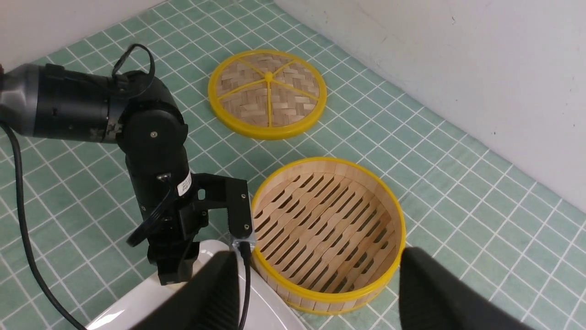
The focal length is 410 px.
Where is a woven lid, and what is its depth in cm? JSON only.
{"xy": [267, 86], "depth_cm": 76.5}
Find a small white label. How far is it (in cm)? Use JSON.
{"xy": [184, 186], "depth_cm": 42.5}
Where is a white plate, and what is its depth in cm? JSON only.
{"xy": [271, 315], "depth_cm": 55.3}
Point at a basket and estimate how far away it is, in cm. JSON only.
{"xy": [328, 213], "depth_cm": 63.3}
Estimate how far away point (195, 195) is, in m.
0.45
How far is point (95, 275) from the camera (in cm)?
57.7
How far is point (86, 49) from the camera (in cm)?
83.9
